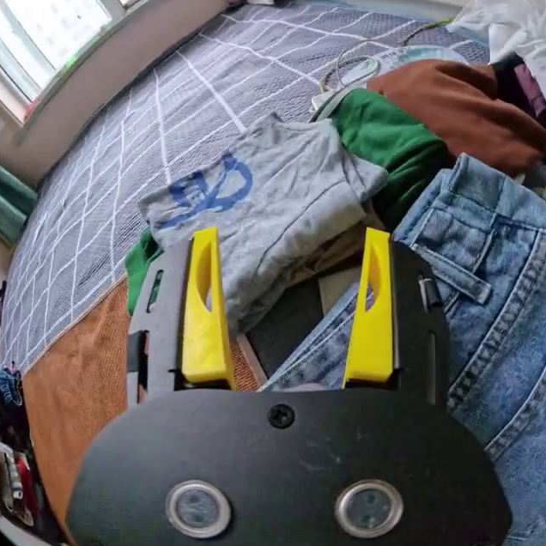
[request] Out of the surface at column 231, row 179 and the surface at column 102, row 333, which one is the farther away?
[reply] The surface at column 102, row 333
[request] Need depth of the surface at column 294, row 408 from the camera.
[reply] 5.2 cm
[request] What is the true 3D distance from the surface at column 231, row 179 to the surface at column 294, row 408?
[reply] 34.3 cm
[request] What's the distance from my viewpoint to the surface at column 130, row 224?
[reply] 52.9 cm
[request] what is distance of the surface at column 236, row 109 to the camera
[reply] 51.7 cm
